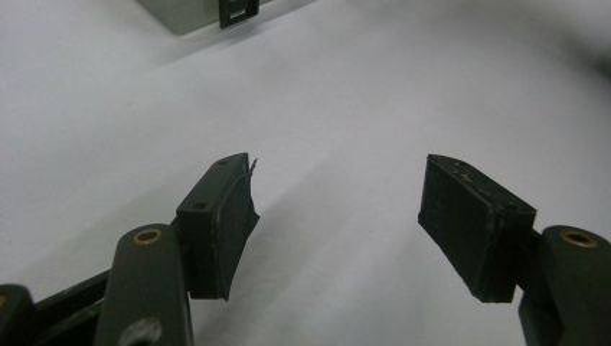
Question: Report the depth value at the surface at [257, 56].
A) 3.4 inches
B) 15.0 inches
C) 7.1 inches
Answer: C

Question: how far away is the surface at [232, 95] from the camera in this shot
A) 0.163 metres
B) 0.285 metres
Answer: A

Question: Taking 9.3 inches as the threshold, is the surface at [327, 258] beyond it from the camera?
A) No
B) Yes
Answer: A

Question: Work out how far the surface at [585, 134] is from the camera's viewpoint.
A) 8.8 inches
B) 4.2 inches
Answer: A

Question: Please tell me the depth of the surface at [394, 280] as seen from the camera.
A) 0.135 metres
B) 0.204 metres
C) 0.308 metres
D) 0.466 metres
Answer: A

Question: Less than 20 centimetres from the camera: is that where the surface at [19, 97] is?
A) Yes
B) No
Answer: A

